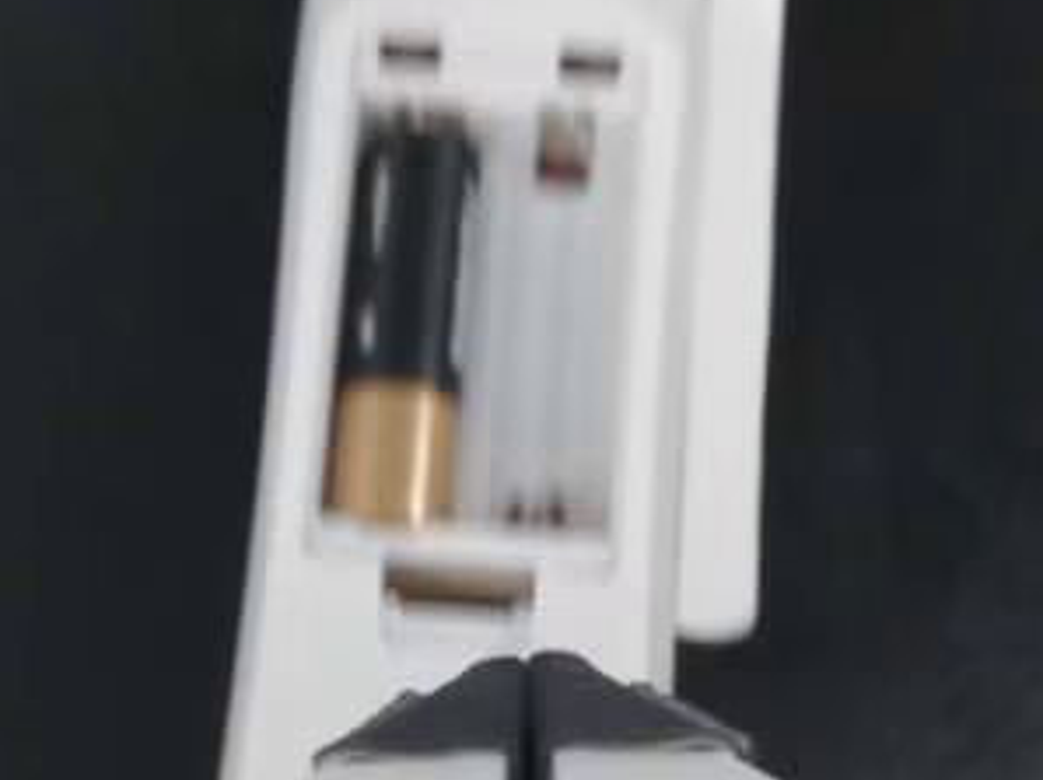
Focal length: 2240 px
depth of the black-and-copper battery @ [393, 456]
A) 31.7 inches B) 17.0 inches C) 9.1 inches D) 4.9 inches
C) 9.1 inches
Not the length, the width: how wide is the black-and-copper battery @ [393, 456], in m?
0.013 metres
